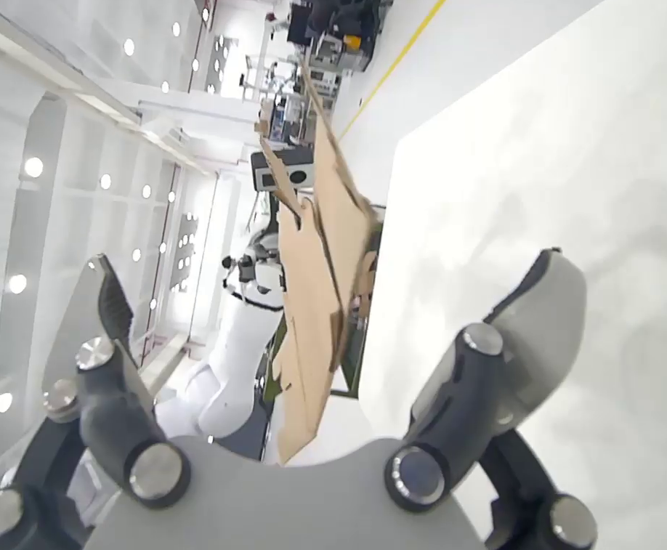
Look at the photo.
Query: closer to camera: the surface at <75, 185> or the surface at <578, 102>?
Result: the surface at <578, 102>
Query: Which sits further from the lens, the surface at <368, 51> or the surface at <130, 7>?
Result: the surface at <130, 7>
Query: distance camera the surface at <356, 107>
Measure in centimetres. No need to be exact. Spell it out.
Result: four hundred twenty-six centimetres
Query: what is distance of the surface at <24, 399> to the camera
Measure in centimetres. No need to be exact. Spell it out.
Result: four hundred forty-one centimetres
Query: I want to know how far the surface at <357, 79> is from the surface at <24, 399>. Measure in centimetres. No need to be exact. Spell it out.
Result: six hundred thirty-nine centimetres
